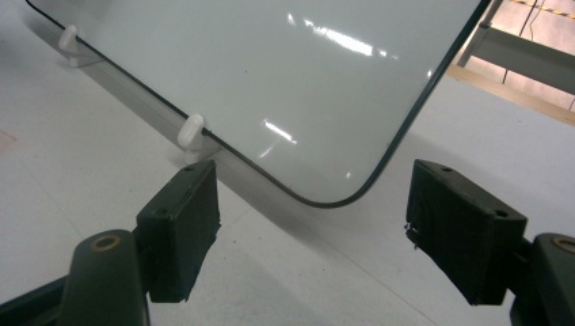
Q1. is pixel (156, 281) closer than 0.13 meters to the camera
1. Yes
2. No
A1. 1

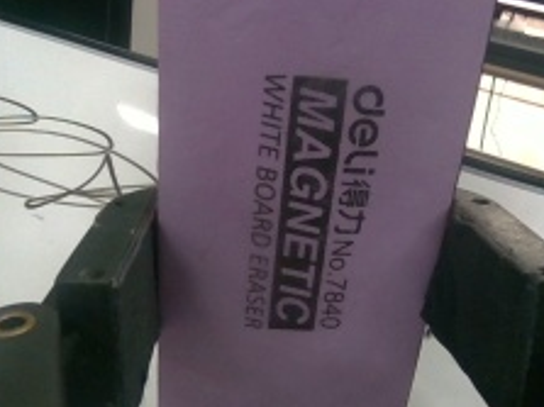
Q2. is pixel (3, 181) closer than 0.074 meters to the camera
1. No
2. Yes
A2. 1

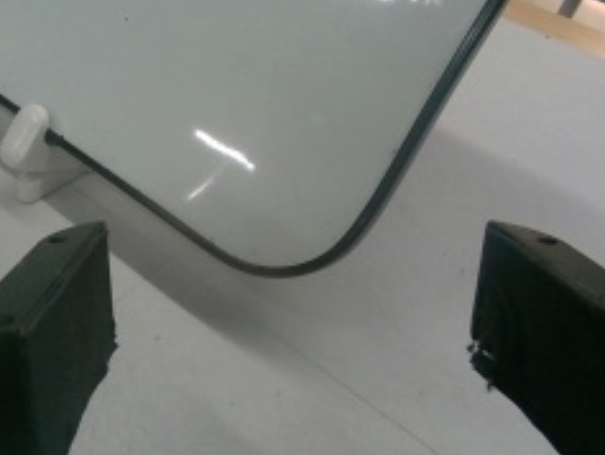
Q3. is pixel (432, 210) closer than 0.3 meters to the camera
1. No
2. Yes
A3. 2

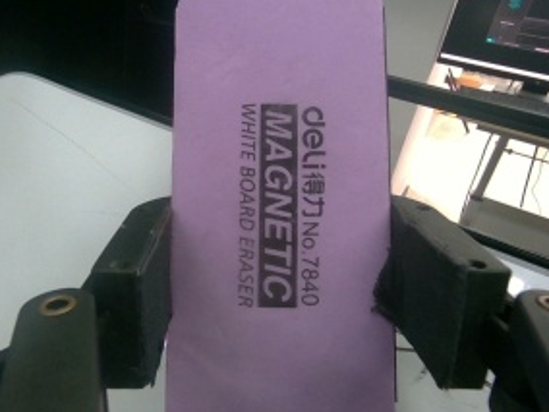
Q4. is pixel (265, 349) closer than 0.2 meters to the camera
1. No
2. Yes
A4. 2

